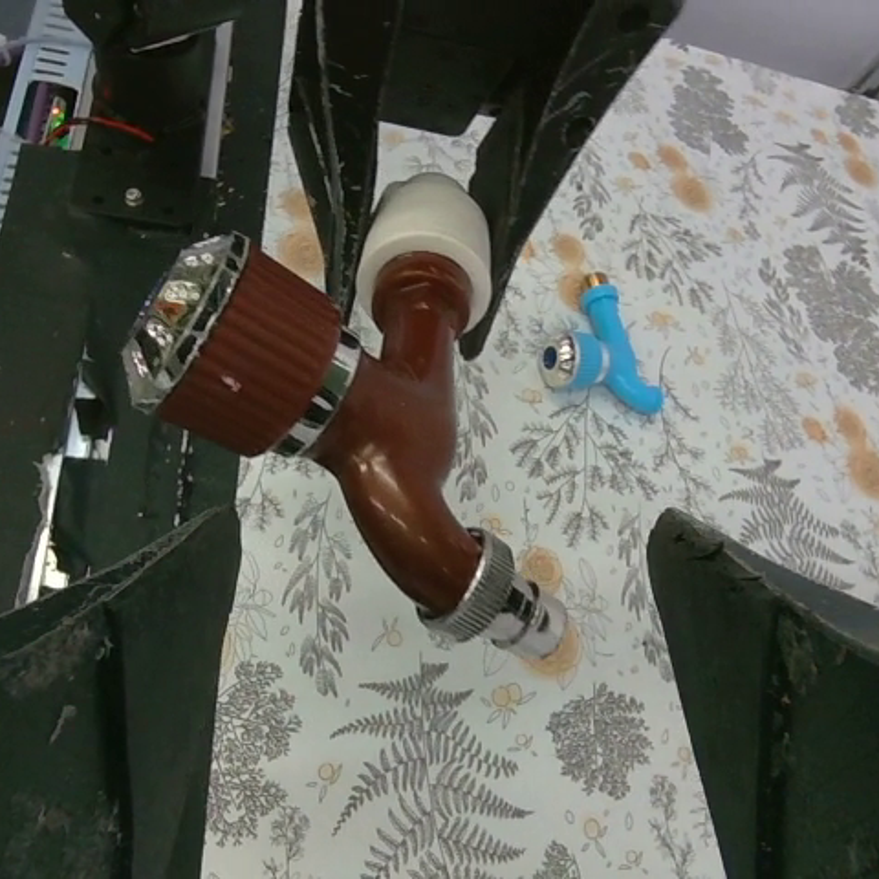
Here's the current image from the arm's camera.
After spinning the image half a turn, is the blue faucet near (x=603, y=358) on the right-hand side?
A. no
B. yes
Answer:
A.
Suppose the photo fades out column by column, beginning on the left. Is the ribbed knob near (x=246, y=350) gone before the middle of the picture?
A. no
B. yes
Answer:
B.
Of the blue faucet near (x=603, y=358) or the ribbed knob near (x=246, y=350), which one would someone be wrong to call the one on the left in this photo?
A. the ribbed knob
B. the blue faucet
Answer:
B.
